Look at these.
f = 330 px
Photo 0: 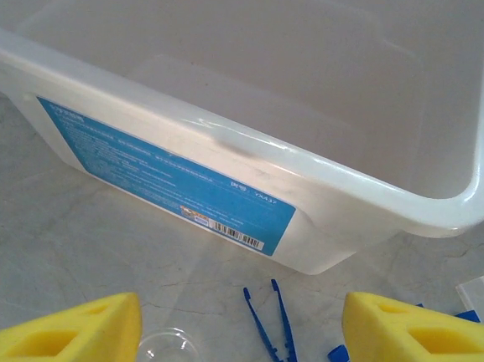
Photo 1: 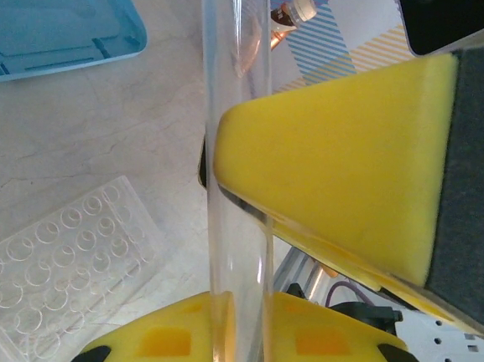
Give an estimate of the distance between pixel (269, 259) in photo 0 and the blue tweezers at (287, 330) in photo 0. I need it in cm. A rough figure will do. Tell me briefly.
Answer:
Estimated: 6 centimetres.
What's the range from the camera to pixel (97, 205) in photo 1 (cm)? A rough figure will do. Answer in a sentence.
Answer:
That's 28 centimetres.
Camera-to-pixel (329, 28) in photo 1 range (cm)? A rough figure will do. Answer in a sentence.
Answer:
I'd say 55 centimetres.
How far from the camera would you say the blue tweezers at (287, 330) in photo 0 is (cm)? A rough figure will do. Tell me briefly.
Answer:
26 centimetres or so.
